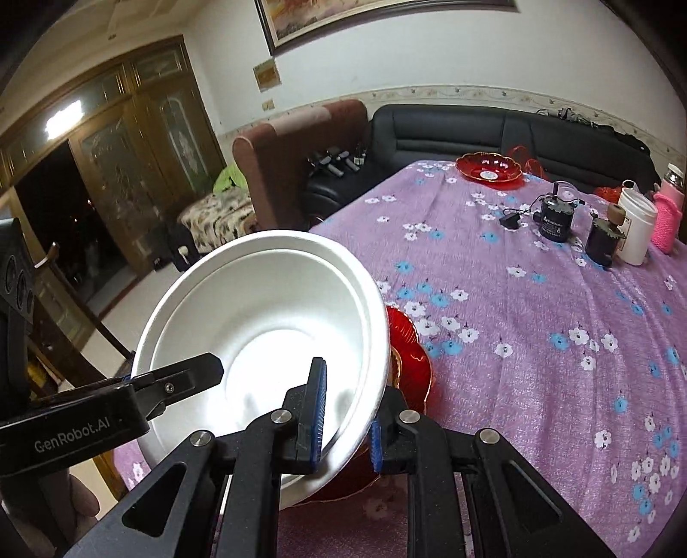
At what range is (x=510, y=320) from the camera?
0.24m

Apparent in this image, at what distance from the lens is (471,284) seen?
287 millimetres

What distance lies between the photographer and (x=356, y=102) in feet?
4.83

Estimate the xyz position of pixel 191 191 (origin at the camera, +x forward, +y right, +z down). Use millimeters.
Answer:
(2608, -1761, -1247)

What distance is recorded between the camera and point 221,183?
7.843 ft

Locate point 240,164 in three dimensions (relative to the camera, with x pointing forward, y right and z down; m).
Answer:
(1.180, -0.512, -0.687)

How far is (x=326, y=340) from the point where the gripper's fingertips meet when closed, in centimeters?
3.6

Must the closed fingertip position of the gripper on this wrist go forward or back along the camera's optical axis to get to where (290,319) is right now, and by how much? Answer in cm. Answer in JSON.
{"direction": "forward", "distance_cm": 4.8}

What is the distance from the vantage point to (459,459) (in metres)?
0.06

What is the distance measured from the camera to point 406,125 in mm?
1274

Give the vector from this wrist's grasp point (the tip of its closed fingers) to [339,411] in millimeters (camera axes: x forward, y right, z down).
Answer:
(5, -1, 26)

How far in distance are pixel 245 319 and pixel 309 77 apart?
2246 millimetres

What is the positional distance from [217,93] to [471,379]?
343.2 cm

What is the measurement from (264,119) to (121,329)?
241.8 centimetres

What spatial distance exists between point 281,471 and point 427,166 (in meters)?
0.68

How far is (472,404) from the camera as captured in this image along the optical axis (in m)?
0.19

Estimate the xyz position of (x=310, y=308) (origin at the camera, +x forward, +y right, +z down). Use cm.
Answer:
(16.9, -1.9, 0.8)

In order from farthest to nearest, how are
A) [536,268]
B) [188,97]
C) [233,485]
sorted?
[188,97], [536,268], [233,485]

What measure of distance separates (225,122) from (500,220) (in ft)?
10.67

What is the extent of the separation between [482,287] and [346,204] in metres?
1.09

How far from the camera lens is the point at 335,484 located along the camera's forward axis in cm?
13.3

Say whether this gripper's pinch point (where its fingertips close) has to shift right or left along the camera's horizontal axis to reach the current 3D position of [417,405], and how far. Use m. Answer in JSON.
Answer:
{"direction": "right", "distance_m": 0.052}

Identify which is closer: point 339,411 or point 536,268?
point 339,411

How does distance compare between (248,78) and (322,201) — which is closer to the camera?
(322,201)

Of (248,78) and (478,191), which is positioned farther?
(248,78)

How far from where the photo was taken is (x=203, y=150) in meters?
2.54

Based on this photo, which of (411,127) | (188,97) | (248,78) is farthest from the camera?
(188,97)
